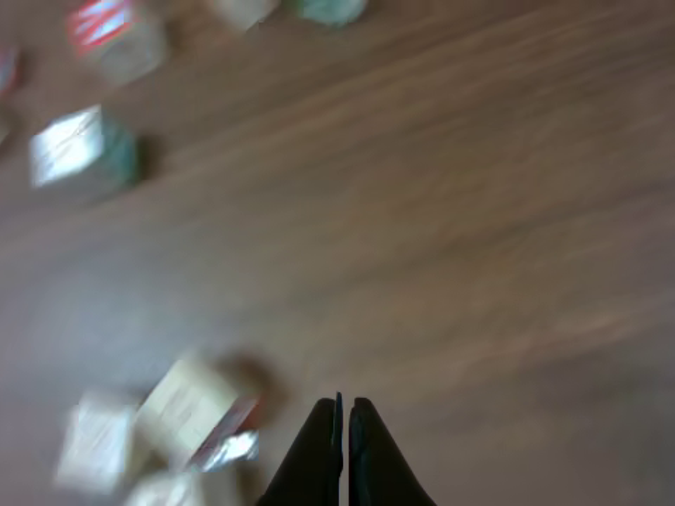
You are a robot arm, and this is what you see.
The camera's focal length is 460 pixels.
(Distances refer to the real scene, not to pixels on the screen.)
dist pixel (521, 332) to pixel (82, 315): 21 cm
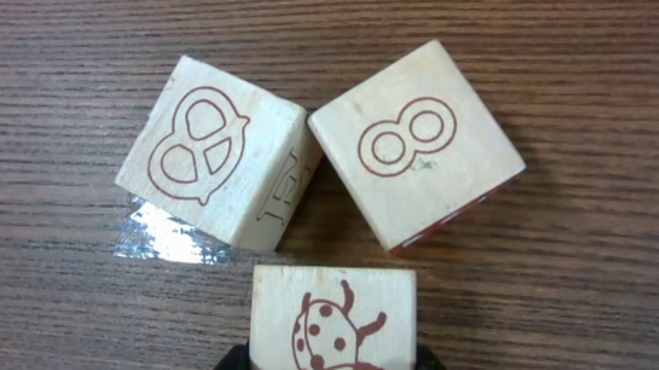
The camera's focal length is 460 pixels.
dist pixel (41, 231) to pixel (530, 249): 13 cm
